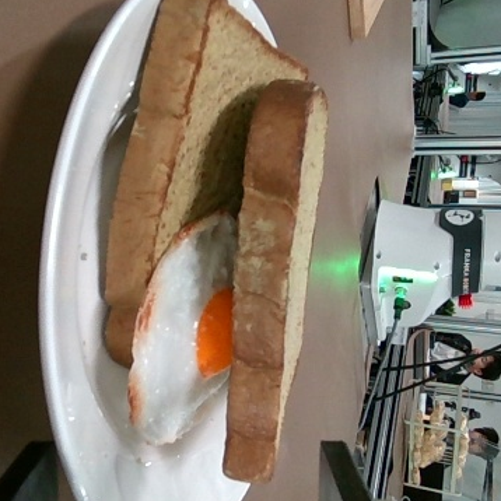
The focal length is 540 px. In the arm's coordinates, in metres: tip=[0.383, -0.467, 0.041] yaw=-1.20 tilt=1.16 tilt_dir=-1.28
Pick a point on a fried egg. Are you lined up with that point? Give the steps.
Fried egg: at (184, 335)
Where the gripper would land if it went straight down: (113, 443)
Gap right in the image ≈ 0.031 m
Gap up in the image ≈ 0.029 m
Image right, in the arm's axes = (cos(yaw), sin(yaw)) = (cos(-1.20), sin(-1.20)) = (0.362, -0.932)
Image up, in the arm's axes = (-sin(yaw), cos(yaw)) = (0.932, 0.362)
Move = gap right × image right + gap up × image up = 0.031 × (0.362, -0.932) + 0.029 × (0.932, 0.362) = (0.038, -0.018) m
New position = tip + move = (0.383, -0.467) + (0.038, -0.018) = (0.421, -0.485) m
Length of the move = √(0.038² + (-0.018)²) = 0.042 m
Lined up (within 0.02 m)? 0.042 ≥ 0.02, so no
